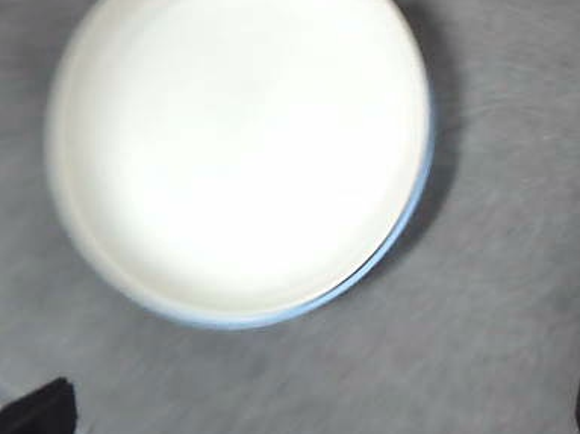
**Question:** How much does the wrist need to advance for the fingertips to be even with the white plate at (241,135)?
a) 26 centimeters b) 49 centimeters
**Answer:** a

**Question:** teleop check: sideways distance from claw to the white plate?
a) 5 centimeters left b) 5 centimeters right
**Answer:** a

